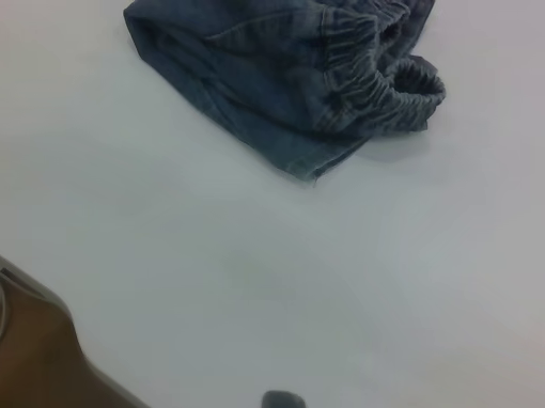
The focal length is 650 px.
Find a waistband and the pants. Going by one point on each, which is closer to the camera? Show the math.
Waistband: pixel (384, 76), depth ≈ 49.1 cm
Pants: pixel (278, 76), depth ≈ 54.2 cm
Compare the depths: 49.1 < 54.2
Closer: waistband
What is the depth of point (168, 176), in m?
0.531
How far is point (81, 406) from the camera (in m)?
1.295
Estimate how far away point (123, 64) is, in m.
0.607
